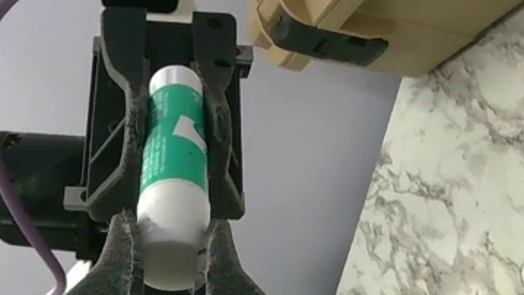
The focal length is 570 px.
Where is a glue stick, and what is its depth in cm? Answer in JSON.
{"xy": [175, 189], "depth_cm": 15.0}
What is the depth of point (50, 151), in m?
0.33
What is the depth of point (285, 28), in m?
0.55
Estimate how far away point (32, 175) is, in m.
0.32
